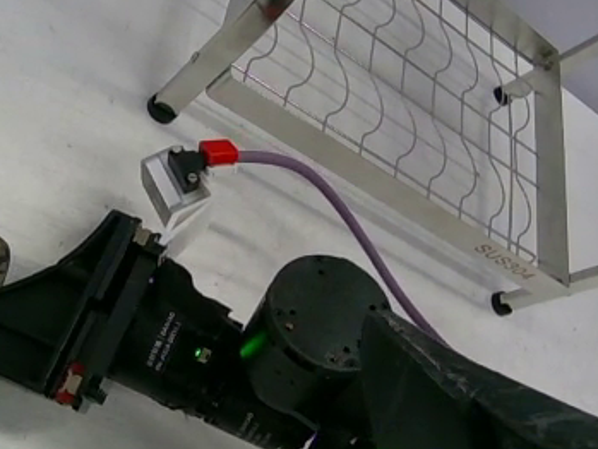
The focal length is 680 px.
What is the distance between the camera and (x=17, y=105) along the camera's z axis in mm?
419

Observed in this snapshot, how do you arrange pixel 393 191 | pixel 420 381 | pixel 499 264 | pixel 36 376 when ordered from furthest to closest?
pixel 499 264 > pixel 393 191 > pixel 36 376 > pixel 420 381

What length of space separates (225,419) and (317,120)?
1.031 ft

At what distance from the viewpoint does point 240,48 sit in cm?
42.2

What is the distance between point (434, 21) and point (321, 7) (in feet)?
0.559

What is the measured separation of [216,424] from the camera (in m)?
0.338

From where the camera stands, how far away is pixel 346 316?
289 millimetres

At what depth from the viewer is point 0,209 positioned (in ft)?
1.275

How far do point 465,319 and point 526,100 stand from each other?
1.051 feet

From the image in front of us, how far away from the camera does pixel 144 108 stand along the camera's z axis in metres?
0.481

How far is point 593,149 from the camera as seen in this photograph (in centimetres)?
90.8

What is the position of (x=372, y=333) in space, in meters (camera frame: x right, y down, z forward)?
(0.015, 0.023, 0.144)

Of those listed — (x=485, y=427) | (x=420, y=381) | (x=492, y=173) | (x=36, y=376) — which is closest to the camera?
(x=485, y=427)

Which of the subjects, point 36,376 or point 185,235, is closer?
point 36,376

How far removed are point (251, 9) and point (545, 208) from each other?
1.267ft

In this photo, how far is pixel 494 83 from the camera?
803 mm

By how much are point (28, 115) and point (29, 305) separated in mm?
155

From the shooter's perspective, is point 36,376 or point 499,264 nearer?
point 36,376

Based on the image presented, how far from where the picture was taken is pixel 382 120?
2.137 ft

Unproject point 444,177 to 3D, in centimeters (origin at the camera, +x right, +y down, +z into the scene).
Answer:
(13.9, -4.5, 68.5)

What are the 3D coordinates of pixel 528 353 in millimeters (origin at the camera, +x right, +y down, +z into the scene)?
(216, 124, 675)

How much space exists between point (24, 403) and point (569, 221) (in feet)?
2.139
